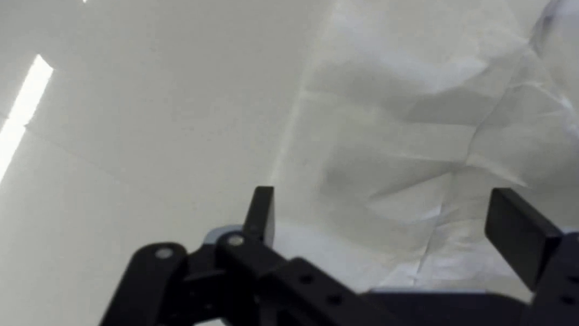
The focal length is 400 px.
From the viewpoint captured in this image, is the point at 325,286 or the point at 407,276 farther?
the point at 407,276

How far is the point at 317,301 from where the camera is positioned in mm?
84

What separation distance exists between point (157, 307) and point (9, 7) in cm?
16.1

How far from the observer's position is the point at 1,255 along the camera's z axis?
0.665 feet

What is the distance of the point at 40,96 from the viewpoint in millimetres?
185

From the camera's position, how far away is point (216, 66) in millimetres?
181

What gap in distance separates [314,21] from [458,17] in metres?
0.07

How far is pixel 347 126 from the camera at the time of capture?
7.35 inches

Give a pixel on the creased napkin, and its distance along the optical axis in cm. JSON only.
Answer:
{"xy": [400, 138], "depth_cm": 18.6}

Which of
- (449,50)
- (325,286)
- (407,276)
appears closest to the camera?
(325,286)

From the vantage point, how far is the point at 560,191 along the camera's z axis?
0.625ft

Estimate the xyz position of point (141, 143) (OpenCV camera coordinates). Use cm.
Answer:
(-6.9, -0.9, 19.0)

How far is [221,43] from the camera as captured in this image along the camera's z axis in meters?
0.18

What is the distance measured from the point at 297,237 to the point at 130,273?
10.8cm

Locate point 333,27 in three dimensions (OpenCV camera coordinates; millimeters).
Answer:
(20, -61, 177)

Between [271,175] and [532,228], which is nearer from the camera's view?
[532,228]

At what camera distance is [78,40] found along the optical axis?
7.05 inches

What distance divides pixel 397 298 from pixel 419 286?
0.12 m
